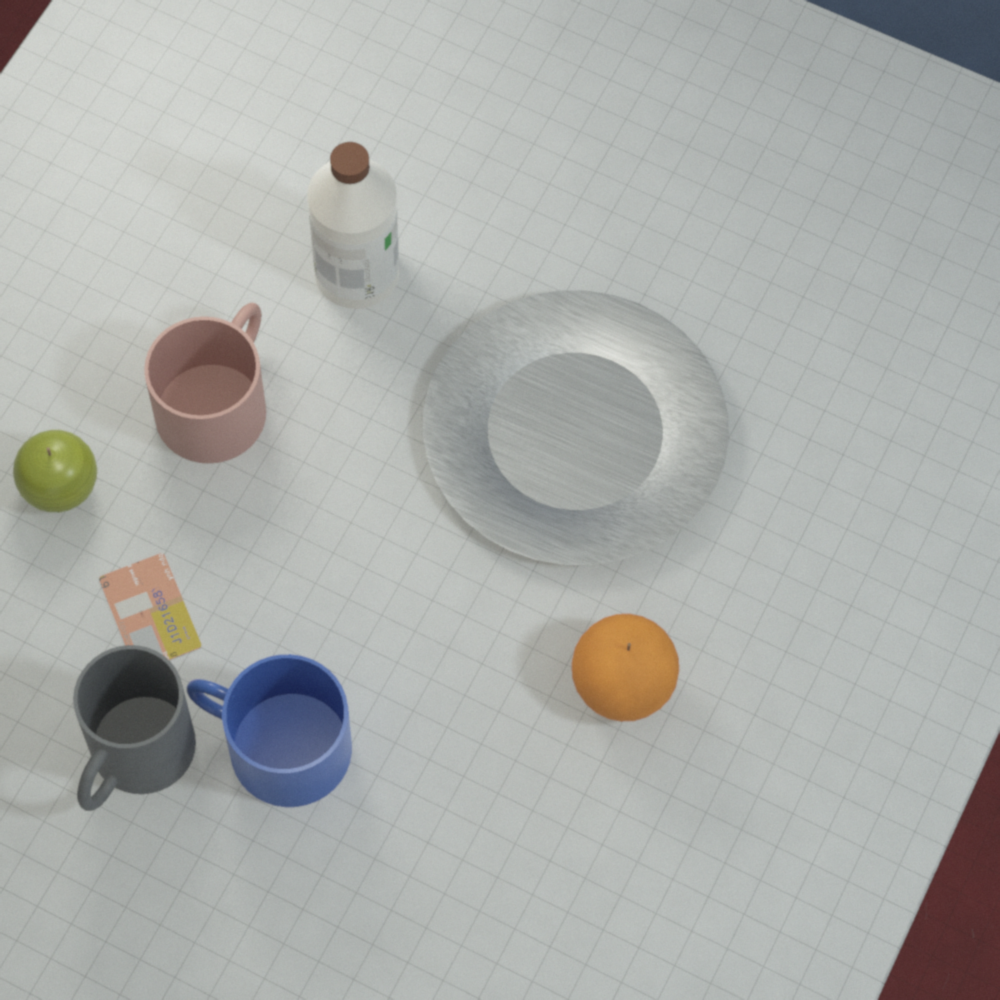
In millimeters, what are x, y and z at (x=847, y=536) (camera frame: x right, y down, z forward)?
(272, 29, 2078)

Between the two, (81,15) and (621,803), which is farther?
(81,15)

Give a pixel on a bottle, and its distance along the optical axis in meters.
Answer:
(354,228), 2.043 meters

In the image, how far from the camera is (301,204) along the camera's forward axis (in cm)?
219.5

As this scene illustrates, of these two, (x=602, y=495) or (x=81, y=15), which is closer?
(x=602, y=495)

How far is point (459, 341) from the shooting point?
2.128 m

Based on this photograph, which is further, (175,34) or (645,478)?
(175,34)

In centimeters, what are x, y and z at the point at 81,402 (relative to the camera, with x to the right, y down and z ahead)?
(-33.4, -7.8, 211.5)

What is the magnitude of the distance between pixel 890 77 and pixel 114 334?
2.271 feet

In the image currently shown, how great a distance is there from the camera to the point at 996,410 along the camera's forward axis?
2126mm

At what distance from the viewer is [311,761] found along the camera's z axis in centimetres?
198.9

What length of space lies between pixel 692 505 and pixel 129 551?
0.440 meters

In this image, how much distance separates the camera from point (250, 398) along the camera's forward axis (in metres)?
2.037

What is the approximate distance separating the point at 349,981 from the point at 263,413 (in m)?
0.458

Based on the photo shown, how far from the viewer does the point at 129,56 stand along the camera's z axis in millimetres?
2253

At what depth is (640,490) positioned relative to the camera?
2086mm

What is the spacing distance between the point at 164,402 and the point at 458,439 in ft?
0.777

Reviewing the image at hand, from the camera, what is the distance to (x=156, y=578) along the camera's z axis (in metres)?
2.052
